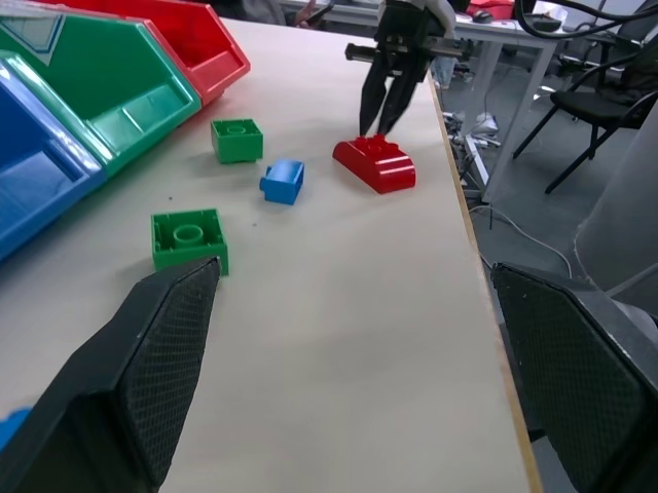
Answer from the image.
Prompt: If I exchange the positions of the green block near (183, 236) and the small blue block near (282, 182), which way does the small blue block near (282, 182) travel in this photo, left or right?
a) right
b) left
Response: b

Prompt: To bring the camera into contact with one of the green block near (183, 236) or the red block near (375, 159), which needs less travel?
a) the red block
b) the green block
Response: b

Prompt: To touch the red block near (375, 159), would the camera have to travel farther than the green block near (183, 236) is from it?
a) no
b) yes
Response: b

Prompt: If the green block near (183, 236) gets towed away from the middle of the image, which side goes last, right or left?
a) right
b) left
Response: a

